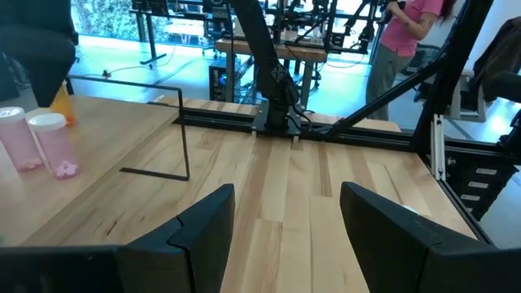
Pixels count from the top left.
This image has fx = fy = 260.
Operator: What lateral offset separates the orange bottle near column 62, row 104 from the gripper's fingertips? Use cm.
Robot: Probably 27.6 cm left.
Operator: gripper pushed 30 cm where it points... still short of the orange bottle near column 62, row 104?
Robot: no
